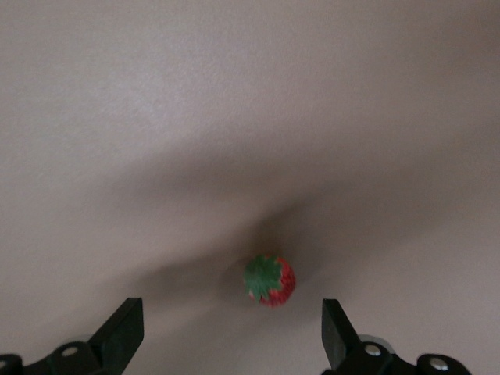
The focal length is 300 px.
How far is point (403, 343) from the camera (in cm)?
22.5
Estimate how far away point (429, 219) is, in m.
0.213
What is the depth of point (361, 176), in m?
0.199
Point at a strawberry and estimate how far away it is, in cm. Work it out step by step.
Pixel: (269, 277)
Edges: (244, 280), (294, 280)
Apparent span = 294 - 244 = 50 px
Physical span ~ 3.1 cm
Distance from the camera = focal length * physical span / apparent span = 300 * 3.1 / 50 = 18.6 cm
